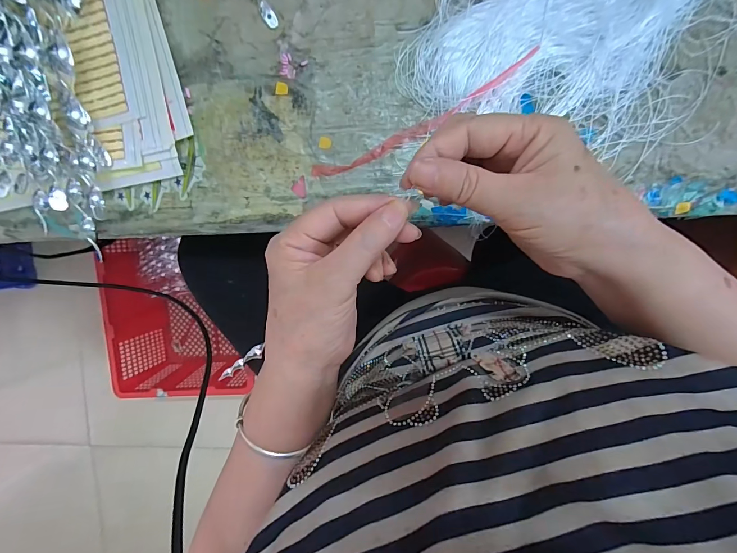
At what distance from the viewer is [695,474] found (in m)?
0.145

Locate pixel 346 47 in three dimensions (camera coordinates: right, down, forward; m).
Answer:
(-0.020, -0.204, 0.312)

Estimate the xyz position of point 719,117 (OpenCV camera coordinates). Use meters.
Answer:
(0.293, -0.132, 0.292)

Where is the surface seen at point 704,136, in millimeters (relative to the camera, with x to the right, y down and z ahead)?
(283, -118, 295)

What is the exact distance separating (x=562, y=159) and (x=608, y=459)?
0.140 meters

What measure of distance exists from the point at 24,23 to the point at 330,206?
324 mm

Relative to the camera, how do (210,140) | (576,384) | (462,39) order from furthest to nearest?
(210,140)
(462,39)
(576,384)

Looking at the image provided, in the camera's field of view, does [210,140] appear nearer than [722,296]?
No

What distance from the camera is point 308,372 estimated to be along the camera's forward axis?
20.1 centimetres

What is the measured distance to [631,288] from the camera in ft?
0.610

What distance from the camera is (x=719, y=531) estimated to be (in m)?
0.131

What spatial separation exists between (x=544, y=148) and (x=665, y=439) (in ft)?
0.469

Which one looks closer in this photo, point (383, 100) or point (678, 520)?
point (678, 520)

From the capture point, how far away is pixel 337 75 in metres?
0.315

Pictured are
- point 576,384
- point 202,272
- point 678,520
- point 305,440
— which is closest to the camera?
point 678,520

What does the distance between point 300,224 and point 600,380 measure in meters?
0.179

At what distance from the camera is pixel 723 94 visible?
290 mm

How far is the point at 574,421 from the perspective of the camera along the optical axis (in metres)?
0.172

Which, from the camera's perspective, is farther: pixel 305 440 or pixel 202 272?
pixel 202 272

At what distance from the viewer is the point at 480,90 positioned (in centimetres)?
29.8

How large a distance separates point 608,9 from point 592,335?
269mm

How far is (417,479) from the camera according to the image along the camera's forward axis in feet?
0.550

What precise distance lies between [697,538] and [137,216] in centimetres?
43.6
